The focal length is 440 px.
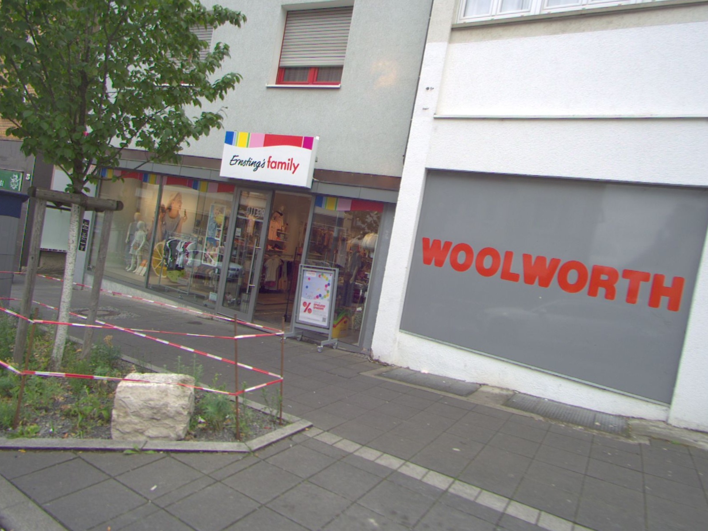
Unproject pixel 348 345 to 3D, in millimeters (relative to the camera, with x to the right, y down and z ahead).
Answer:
(-104, 1287, 7273)

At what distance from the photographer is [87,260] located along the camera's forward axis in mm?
10892

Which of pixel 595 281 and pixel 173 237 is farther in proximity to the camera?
pixel 173 237

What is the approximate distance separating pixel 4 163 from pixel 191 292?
29.7ft

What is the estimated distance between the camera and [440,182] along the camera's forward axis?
21.4ft

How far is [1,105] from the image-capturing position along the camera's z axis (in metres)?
4.11

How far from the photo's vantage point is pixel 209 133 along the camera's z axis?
4359 mm

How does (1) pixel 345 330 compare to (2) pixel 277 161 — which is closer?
(2) pixel 277 161

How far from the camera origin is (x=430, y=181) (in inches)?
260

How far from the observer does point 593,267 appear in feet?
17.7

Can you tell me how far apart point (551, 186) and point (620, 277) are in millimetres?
1398

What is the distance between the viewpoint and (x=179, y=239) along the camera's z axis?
10287 millimetres

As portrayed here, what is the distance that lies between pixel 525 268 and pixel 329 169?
12.6 ft

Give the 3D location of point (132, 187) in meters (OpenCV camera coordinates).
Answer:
(-5.79, -1.95, 11.64)

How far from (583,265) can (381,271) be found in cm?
294

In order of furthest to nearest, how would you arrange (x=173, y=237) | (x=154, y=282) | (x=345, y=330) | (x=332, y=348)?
(x=173, y=237)
(x=154, y=282)
(x=345, y=330)
(x=332, y=348)

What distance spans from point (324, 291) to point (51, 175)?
11.0 metres

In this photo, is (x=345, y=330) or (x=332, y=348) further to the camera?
(x=345, y=330)

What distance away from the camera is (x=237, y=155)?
8035mm

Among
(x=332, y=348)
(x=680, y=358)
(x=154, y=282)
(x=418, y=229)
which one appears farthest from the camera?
(x=154, y=282)

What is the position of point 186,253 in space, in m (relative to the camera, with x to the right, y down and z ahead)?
(-3.59, -0.25, 9.50)

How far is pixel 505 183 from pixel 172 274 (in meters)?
8.08

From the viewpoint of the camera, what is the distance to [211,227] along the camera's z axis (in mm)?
9390
